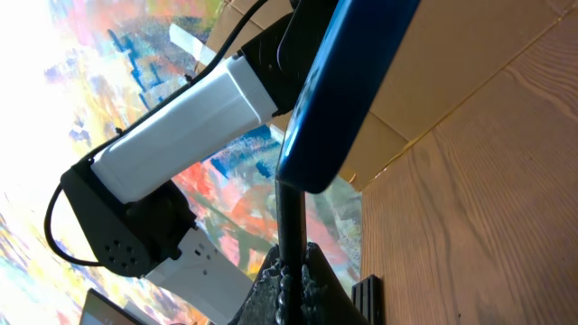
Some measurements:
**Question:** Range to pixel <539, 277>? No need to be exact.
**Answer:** 13 in

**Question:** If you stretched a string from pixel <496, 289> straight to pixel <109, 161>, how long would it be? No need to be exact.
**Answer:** 18 in

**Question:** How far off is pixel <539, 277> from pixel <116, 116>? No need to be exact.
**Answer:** 44 in

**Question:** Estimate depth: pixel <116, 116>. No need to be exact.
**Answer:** 39 in

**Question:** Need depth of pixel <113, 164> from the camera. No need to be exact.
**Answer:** 10 in

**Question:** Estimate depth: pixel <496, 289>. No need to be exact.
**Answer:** 14 in

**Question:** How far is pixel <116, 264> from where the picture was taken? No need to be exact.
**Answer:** 11 in

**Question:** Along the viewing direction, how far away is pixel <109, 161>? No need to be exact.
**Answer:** 10 in

